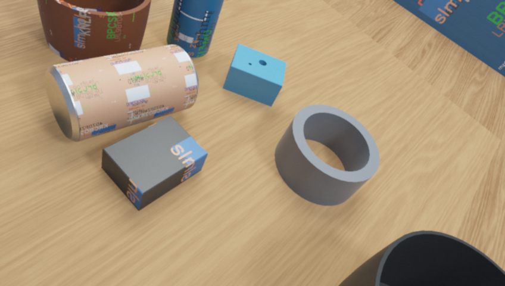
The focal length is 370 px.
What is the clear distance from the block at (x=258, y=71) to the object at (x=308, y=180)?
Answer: 1.7 in
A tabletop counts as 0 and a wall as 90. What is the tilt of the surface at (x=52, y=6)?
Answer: 89 degrees
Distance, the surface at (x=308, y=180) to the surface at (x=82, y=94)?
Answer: 8.5 in
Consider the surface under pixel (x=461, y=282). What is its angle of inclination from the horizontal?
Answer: 88 degrees
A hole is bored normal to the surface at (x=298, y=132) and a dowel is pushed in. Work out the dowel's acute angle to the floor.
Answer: 90 degrees
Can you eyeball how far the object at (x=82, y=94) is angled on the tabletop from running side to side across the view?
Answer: 38 degrees
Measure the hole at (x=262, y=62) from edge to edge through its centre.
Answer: 0.4 in
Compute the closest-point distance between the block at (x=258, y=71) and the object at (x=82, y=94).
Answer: 2.4 in
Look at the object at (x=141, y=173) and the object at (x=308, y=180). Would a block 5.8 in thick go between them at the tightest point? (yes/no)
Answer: No
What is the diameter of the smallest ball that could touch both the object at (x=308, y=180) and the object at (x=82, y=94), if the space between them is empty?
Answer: 3.9 in
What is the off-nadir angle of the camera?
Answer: 43 degrees
